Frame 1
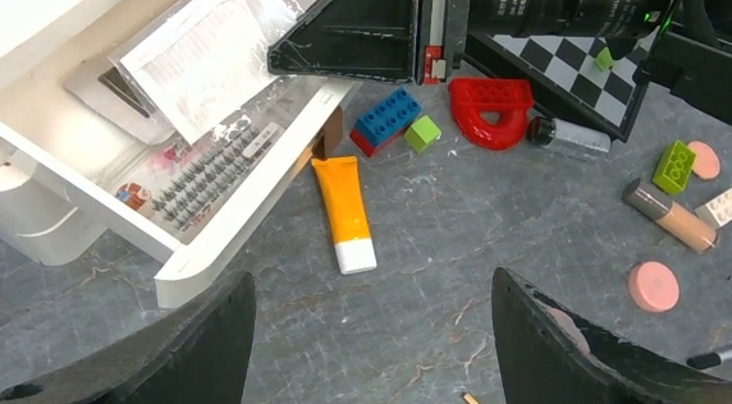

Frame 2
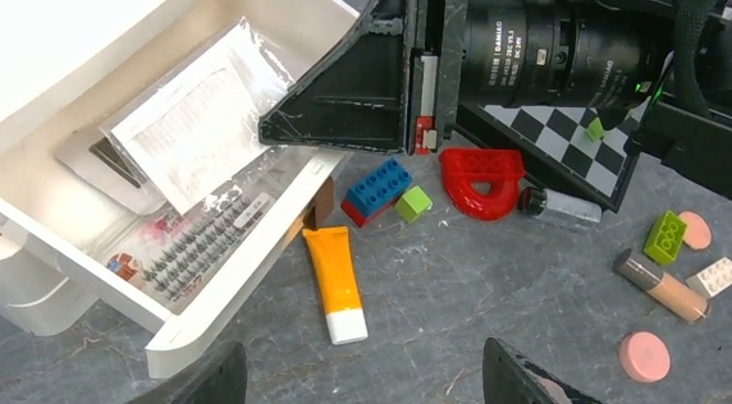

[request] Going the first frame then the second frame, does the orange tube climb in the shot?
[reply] no
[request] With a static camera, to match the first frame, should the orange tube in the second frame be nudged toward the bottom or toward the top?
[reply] toward the top
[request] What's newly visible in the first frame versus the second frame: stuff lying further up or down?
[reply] down
